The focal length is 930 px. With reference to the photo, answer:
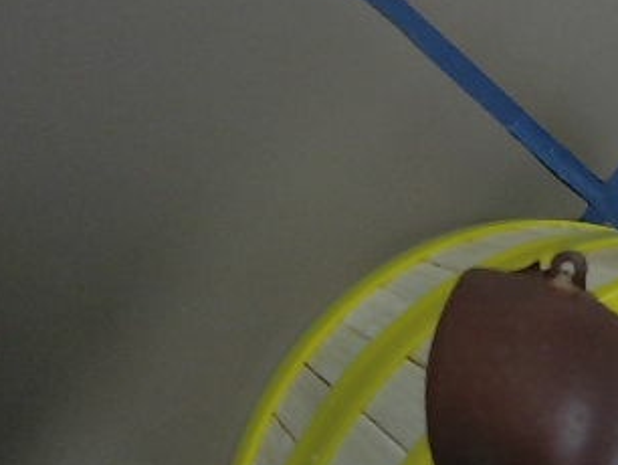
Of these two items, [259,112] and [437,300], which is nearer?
[437,300]

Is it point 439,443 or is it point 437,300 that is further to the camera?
point 437,300

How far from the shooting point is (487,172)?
332 mm

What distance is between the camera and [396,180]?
324 mm

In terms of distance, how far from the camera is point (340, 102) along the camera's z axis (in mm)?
317

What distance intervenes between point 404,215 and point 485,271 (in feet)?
0.55

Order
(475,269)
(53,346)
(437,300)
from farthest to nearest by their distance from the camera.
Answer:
(53,346) → (437,300) → (475,269)

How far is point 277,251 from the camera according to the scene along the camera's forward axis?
1.039 ft

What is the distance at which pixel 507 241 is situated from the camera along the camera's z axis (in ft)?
1.00

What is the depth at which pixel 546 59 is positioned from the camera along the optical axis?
334 millimetres

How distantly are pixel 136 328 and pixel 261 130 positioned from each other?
7.4 centimetres

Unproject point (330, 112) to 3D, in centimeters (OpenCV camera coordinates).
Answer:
(0.7, -4.1, 31.6)

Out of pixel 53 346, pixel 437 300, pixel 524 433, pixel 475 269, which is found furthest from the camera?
pixel 53 346

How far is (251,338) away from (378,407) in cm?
8.5

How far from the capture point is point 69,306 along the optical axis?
303mm

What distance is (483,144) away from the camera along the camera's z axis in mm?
331

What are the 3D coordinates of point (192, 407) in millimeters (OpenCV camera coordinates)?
(-37, 56, 315)

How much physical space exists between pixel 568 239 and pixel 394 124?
0.248 ft

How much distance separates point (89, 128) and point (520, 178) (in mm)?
149

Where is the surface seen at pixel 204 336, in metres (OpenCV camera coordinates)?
(-0.033, 0.033, 0.314)

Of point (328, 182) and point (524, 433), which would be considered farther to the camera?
point (328, 182)

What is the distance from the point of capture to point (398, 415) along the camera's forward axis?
230 mm

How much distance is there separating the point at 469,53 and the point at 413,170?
47 mm
